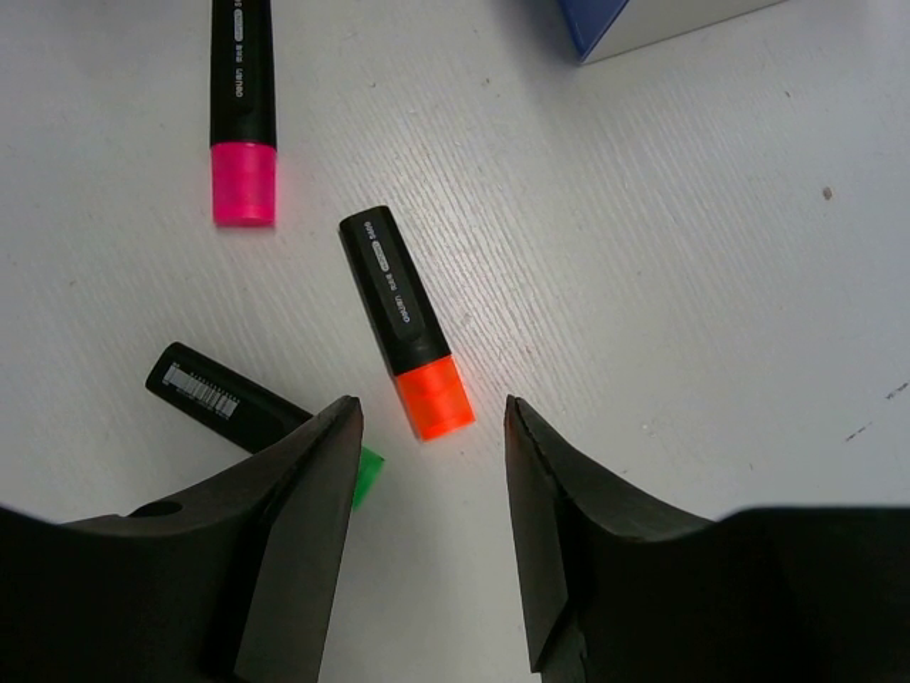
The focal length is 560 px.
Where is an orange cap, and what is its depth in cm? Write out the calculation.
Pixel: (434, 397)
Endpoints: (422, 365), (449, 431)
Size in pixels = √((449 - 422)² + (431 - 365)²) = 71 px
Actual size ≈ 3.1 cm
Distance from the camera = focal length × actual size / size in pixels = 560 × 3.1 / 71 = 24.5 cm
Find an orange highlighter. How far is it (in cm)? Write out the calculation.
Pixel: (408, 333)
Endpoints: (360, 214), (449, 431)
Size in pixels = √((449 - 360)² + (431 - 214)²) = 235 px
Actual size ≈ 10.3 cm
Distance from the camera = focal length × actual size / size in pixels = 560 × 10.3 / 235 = 24.5 cm
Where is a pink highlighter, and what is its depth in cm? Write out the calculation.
Pixel: (245, 141)
Endpoints: (211, 113), (275, 113)
Size in pixels = 275 - 211 = 64 px
Actual size ≈ 2.6 cm
Distance from the camera = focal length × actual size / size in pixels = 560 × 2.6 / 64 = 22.8 cm
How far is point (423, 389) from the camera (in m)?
0.24
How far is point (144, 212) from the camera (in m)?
0.24
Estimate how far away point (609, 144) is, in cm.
27.2
